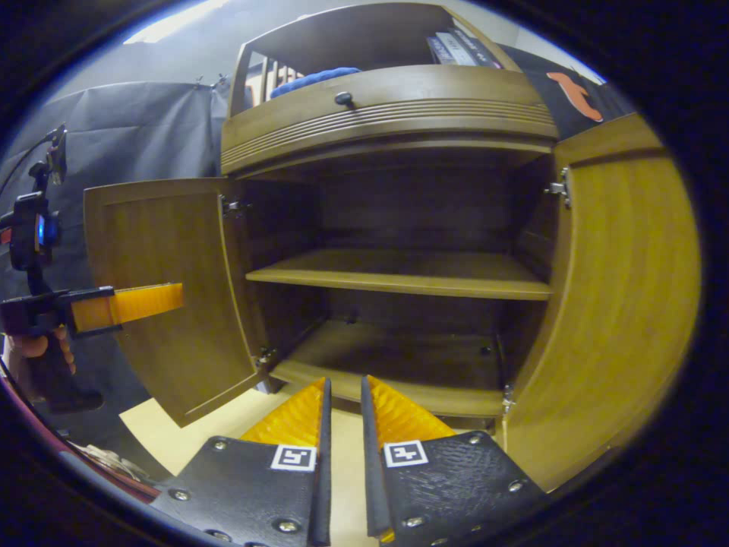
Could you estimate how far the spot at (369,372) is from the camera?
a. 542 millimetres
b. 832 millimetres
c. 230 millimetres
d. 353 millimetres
a. 542 millimetres
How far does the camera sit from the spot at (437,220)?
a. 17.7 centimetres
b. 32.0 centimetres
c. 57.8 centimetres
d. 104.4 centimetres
c. 57.8 centimetres
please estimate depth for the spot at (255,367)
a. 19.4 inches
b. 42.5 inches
a. 19.4 inches
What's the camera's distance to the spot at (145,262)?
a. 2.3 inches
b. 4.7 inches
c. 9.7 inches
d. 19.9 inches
c. 9.7 inches
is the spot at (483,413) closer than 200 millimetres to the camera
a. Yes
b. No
b. No
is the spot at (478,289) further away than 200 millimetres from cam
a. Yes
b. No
a. Yes
